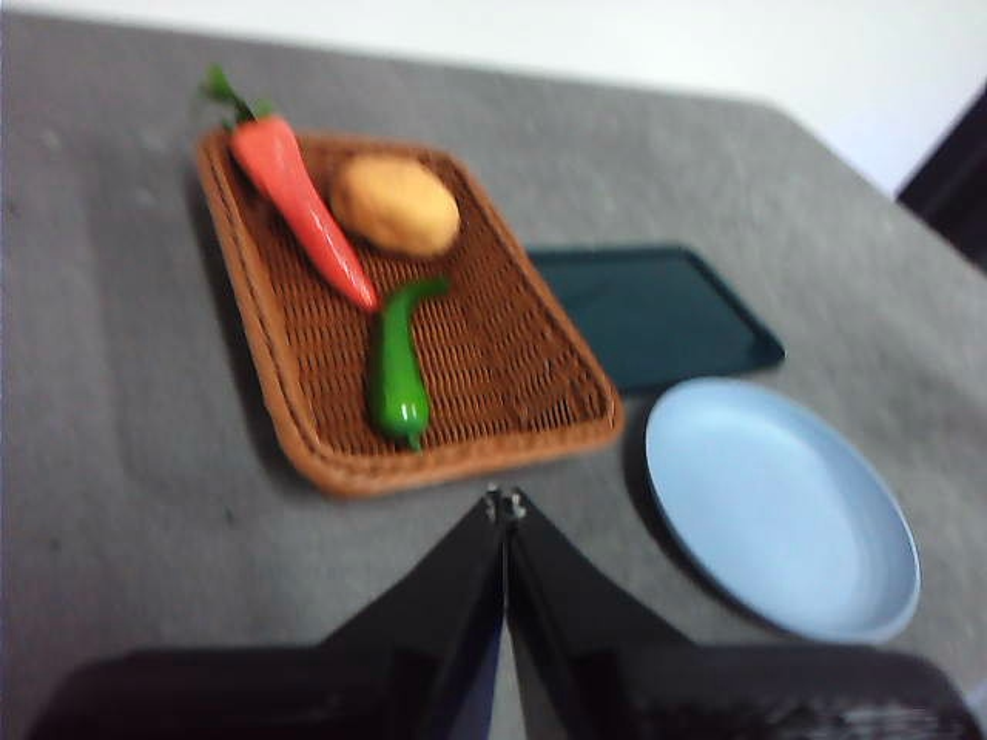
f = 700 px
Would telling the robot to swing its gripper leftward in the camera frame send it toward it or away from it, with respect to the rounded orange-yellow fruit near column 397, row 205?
Toward it.
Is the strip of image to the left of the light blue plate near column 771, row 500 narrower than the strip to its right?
No.
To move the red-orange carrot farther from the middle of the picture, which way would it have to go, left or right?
Left.
